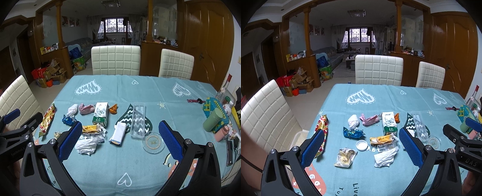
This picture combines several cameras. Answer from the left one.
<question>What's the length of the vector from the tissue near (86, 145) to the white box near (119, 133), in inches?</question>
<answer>It's about 4.6 in.</answer>
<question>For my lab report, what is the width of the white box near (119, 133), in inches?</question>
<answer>Around 1.4 in across.</answer>
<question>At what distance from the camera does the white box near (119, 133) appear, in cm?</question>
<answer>29.9 cm from the camera.</answer>
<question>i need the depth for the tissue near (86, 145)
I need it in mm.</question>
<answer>Roughly 249 mm from the viewpoint.</answer>
